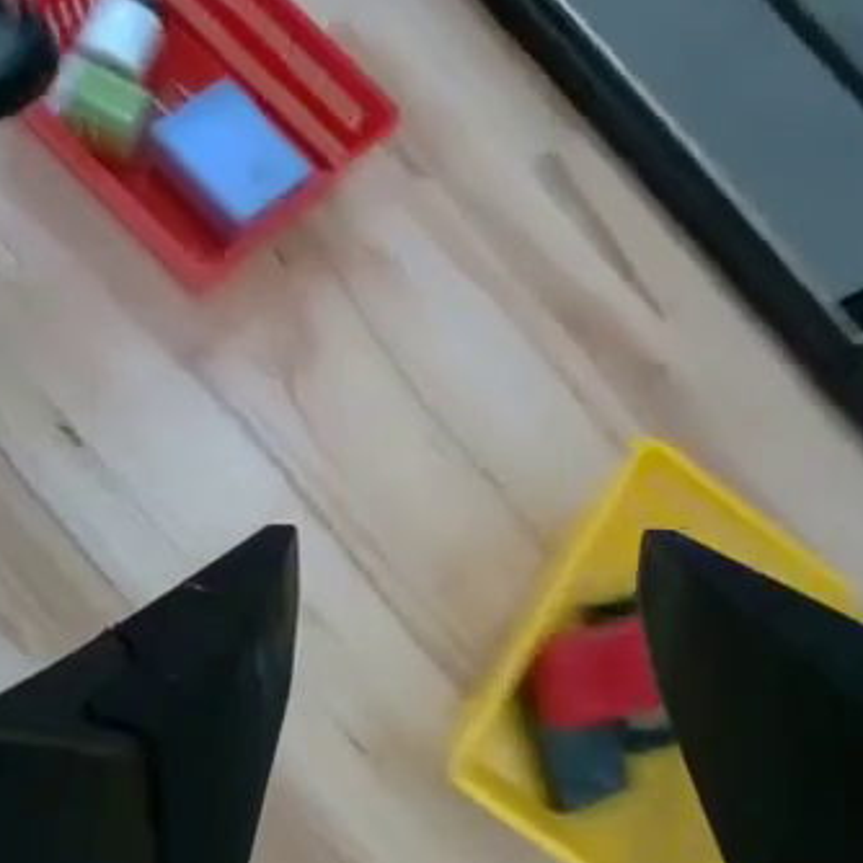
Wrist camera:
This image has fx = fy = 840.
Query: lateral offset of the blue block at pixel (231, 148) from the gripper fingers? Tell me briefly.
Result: 0.078 m left, approximately.
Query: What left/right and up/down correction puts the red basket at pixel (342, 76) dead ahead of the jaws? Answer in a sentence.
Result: Jog 0.032 m left and 0.066 m up.
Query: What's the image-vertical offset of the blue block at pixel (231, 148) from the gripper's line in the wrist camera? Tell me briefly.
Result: About 0.038 m up.
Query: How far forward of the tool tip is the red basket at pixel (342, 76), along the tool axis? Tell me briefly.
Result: 0.279 m.
